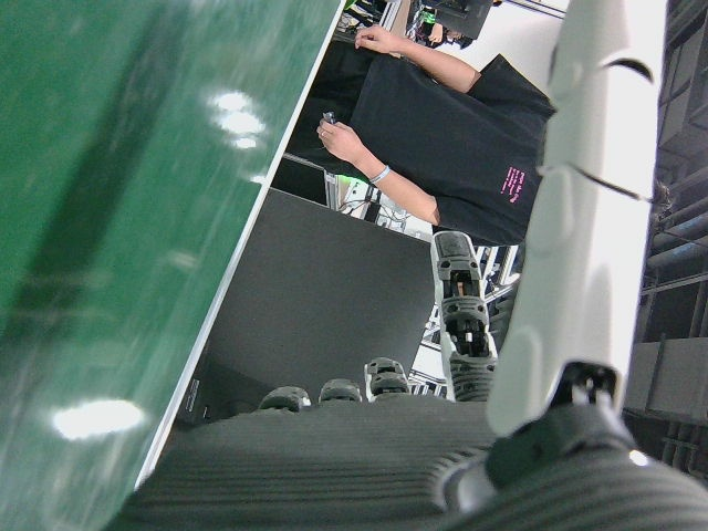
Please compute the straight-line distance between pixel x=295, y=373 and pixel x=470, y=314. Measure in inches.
15.5 in
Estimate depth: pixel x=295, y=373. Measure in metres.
0.561 m
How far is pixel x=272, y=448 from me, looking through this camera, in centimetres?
8.1 cm
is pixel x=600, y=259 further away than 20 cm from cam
Nope
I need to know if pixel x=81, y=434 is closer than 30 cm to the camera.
Yep
